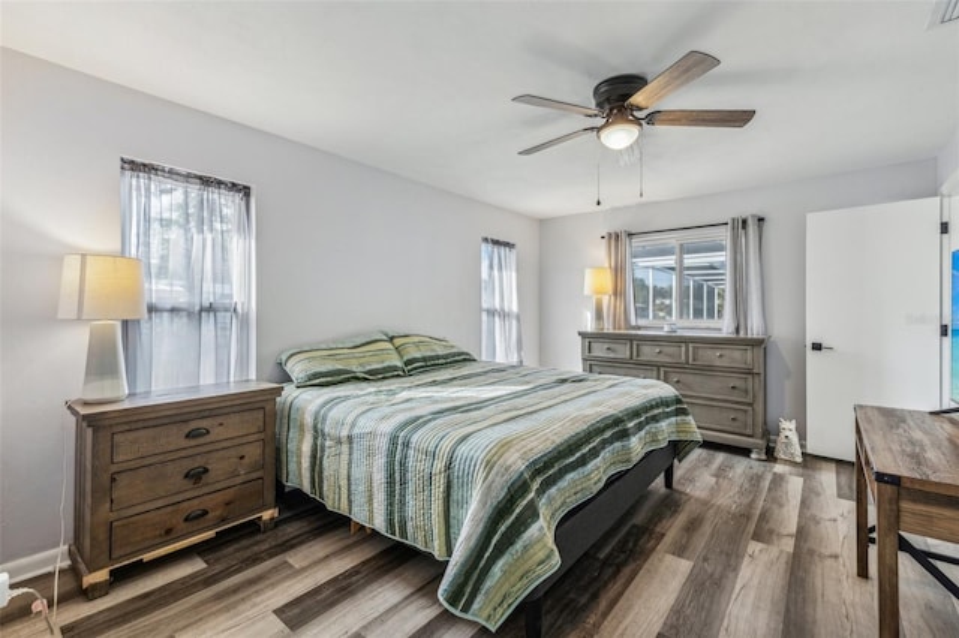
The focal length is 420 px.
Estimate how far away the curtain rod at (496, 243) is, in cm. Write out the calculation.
Opposite edges: (481, 239), (515, 246)
Actual span ~ 41.7 cm
Span in pixels = sqrt((515 - 481)**2 + (246 - 239)**2) = 35 px
Distance from the camera = focal length * actual span / span in pixels = 420 * 41.7 / 35 = 500.4 cm
